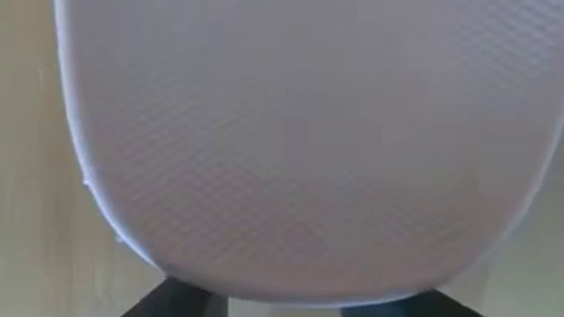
How far is it from the fingertips to the pale pink slide? 54 millimetres
